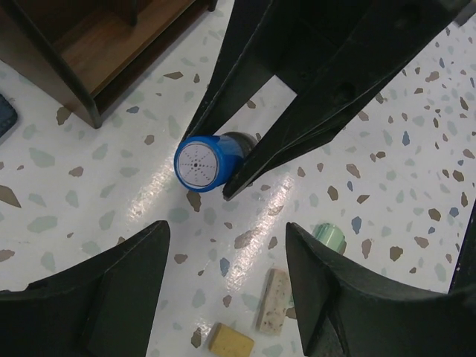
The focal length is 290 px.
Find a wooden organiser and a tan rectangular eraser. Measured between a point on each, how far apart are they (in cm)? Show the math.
Wooden organiser: at (83, 50), depth ≈ 21.7 cm
Tan rectangular eraser: at (275, 304), depth ≈ 25.5 cm
Gap across the image ≈ 25.6 cm
Depth gap = 25.5 - 21.7 = 3.8 cm
Distance = sqrt(gap across the image^2 + depth gap^2) = sqrt(25.6^2 + 3.8^2) = 25.9 cm
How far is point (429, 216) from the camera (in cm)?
34.2
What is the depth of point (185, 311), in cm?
24.3
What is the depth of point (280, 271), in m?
0.263
